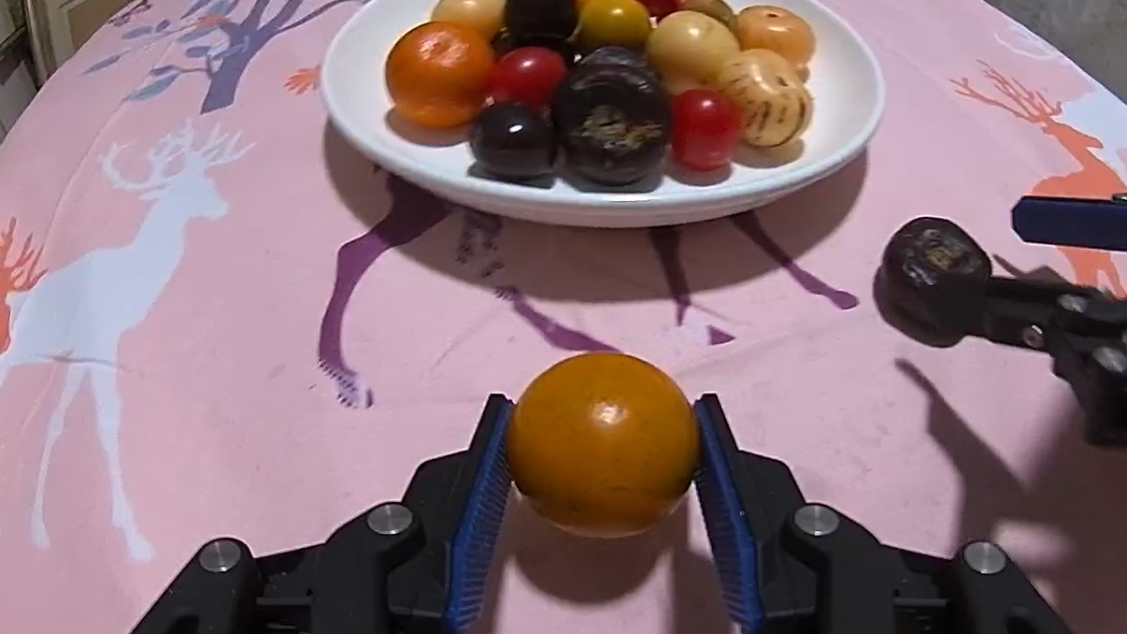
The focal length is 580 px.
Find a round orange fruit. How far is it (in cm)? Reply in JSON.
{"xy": [601, 431], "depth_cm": 9.8}
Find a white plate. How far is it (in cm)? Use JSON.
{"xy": [844, 29], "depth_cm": 26.1}
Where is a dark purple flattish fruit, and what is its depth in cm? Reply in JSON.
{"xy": [933, 277], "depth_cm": 16.7}
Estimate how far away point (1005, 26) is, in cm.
37.0
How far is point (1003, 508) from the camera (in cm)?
13.1
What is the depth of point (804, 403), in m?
0.159
